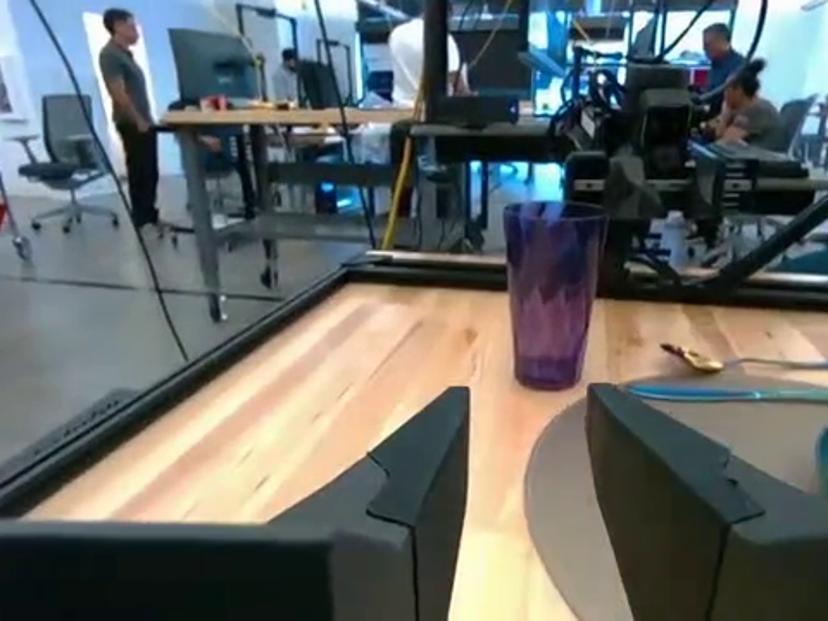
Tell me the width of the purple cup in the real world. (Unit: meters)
0.074

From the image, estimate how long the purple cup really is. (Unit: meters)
0.170

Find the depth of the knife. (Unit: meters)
0.499

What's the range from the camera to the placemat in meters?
0.445

